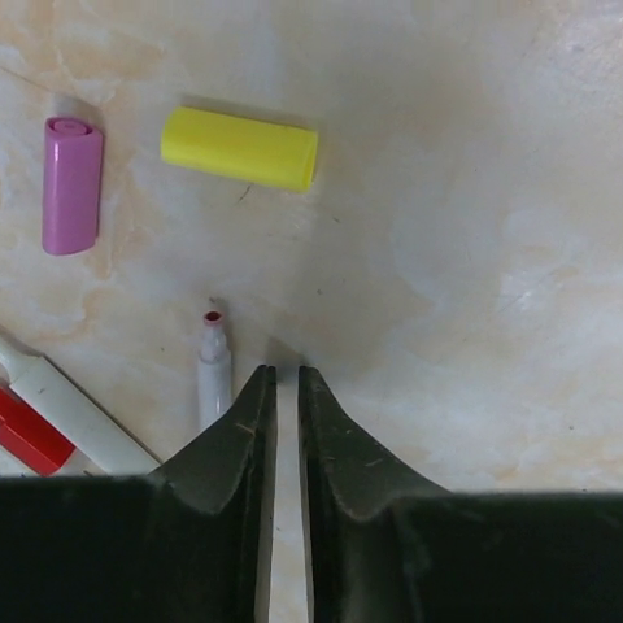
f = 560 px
If the arms must not cross, with one working from the image's left and the other from its right, which object goes to the left arm, the red pen cap seen at (x=29, y=438) or the yellow cap seen at (x=261, y=152)? -> the red pen cap
From the middle of the image, which direction, right or left, should a sideways sweep go so that it reaches the border having never met the red pen cap seen at (x=29, y=438)? -> right
